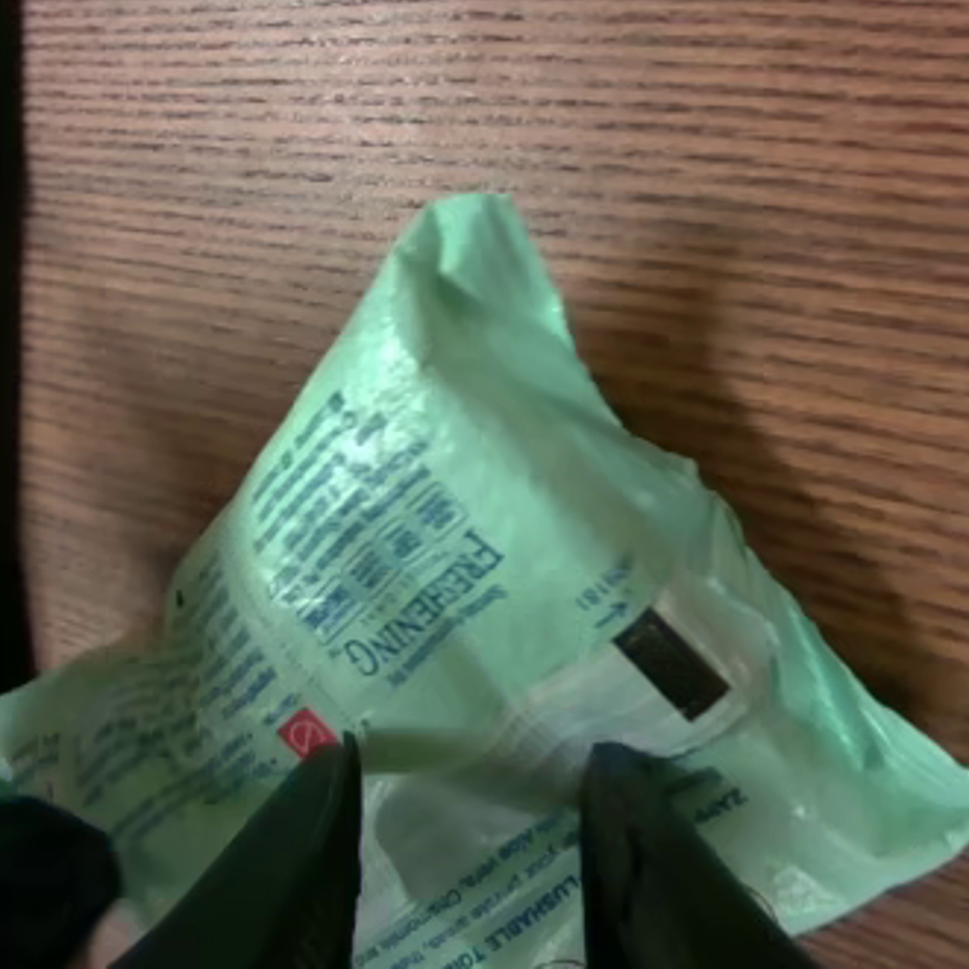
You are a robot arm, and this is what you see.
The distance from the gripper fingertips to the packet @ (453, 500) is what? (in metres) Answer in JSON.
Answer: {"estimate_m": 0.030}
